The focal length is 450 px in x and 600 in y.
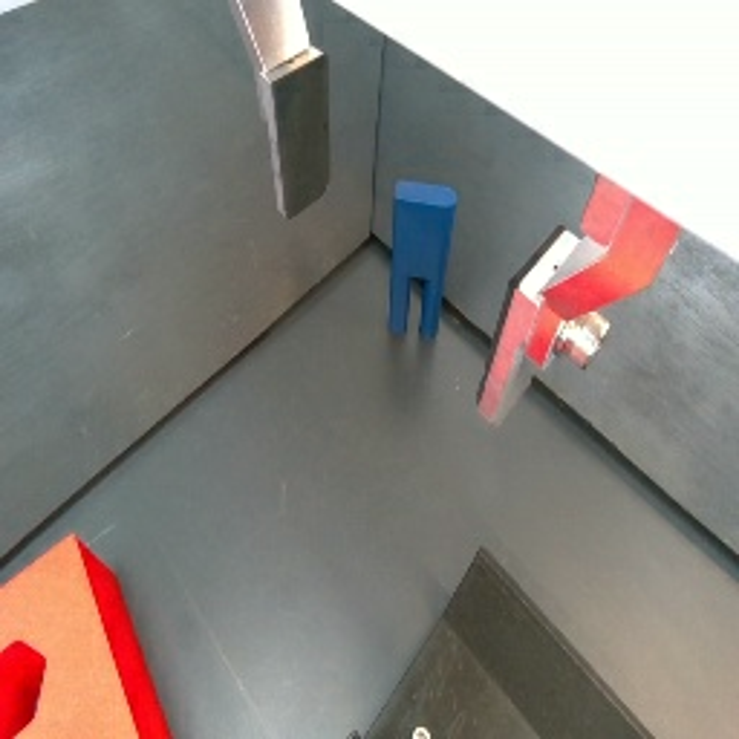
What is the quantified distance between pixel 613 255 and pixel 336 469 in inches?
9.70

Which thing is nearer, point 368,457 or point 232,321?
point 368,457

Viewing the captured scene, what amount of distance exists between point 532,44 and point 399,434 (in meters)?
0.265

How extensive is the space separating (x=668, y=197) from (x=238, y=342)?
0.317 m

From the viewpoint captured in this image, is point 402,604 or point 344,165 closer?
point 402,604

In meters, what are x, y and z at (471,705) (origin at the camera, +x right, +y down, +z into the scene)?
(0.060, 0.136, 0.243)

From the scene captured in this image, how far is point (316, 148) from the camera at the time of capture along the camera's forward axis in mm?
140

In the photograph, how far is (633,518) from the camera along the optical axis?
0.297 meters

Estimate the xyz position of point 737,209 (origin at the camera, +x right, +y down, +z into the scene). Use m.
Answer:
(0.052, -0.017, 0.062)

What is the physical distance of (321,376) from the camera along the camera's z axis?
0.350 meters

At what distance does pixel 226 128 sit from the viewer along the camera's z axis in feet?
1.108

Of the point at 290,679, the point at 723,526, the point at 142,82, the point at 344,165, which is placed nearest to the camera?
the point at 290,679

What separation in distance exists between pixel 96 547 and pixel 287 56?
269mm

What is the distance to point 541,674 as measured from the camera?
0.234m

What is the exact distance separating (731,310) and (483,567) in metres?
0.199

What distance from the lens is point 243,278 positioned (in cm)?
35.0

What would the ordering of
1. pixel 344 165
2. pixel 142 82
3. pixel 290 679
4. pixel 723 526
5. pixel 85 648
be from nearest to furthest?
pixel 85 648 < pixel 290 679 < pixel 723 526 < pixel 142 82 < pixel 344 165

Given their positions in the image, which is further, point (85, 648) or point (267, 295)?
point (267, 295)

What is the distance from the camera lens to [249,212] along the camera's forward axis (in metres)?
0.350

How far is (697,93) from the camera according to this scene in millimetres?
61

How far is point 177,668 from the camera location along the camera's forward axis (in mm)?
258

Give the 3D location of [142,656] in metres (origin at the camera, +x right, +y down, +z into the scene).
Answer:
(-0.127, 0.124, 0.260)

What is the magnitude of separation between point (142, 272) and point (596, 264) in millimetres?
301
